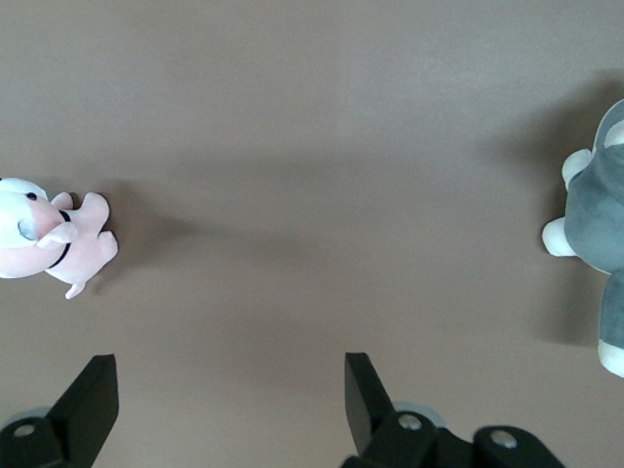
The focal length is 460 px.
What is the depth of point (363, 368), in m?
0.137
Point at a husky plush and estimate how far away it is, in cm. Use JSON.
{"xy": [593, 231], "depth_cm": 41.1}
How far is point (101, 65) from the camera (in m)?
0.590
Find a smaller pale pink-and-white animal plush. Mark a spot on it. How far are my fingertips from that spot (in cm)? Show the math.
Where the fingertips would meet: pixel (230, 367), depth ≈ 16.4 cm
Smaller pale pink-and-white animal plush: pixel (20, 235), depth ≈ 47.3 cm
Ahead = object depth − fingertip depth = 47.3 − 16.4 = 30.9 cm
Right of the fingertips ≈ -24.0 cm
Down from the fingertips ≈ -2.4 cm
Distance = √(ahead² + right² + down²) = √(30.9² + (-24.0)² + (-2.4)²) = 39.2 cm
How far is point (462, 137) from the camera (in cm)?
49.1
